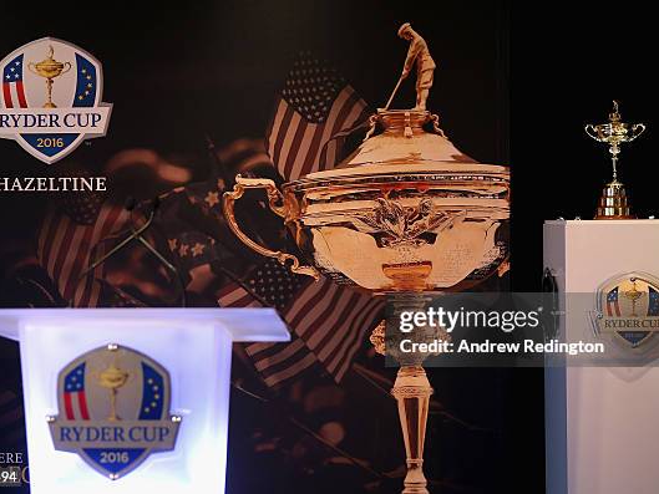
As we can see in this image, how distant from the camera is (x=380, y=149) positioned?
26.6 feet

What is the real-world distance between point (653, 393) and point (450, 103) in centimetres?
135

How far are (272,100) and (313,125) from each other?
0.58 ft

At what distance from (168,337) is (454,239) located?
246cm

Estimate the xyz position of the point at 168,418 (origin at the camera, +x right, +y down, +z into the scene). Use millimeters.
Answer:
(-424, 454, 5822)

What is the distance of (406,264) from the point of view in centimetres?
818

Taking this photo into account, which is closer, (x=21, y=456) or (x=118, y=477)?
(x=118, y=477)

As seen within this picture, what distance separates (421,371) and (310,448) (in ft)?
1.67

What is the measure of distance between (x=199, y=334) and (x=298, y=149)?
2.33m

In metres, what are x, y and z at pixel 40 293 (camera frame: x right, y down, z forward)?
(-1.08, 0.17, 8.24)

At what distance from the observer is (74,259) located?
8229 mm

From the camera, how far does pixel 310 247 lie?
821cm

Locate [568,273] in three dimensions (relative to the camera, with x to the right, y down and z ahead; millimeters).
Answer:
(824, 90, 7599)

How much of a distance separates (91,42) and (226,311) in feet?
8.59

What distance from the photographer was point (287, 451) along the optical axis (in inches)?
327

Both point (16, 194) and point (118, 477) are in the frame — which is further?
point (16, 194)

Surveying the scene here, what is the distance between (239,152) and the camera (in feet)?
26.8

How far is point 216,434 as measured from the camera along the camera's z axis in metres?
5.97

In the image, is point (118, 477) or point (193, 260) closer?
point (118, 477)

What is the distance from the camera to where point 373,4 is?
8.13 metres

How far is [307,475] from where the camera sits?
830cm
